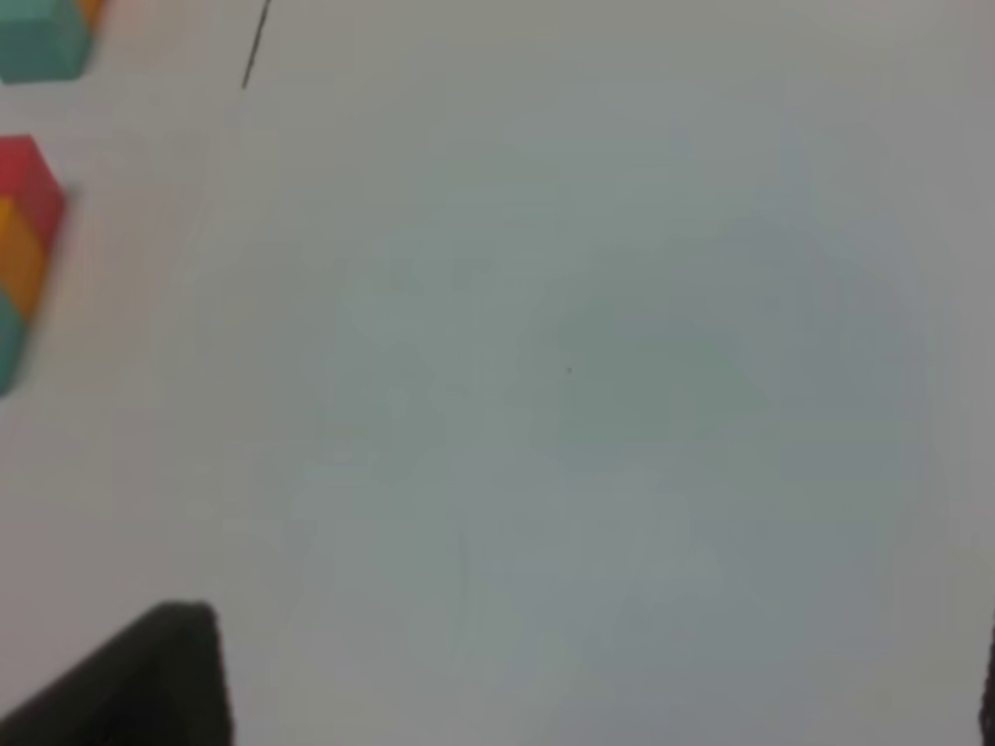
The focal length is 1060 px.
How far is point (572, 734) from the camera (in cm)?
34.4
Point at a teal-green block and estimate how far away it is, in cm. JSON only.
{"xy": [44, 32], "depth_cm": 53.2}
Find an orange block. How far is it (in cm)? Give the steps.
Position in the image: (21, 250)
Opposite edges: (23, 218), (23, 319)
Size in the image = 319 - 218 = 101 px
Real size ~ 4.4 cm
Depth = focal length * real size / size in the image = 1060 * 4.4 / 101 = 46.2 cm
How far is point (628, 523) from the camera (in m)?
0.393
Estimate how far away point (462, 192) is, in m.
0.502
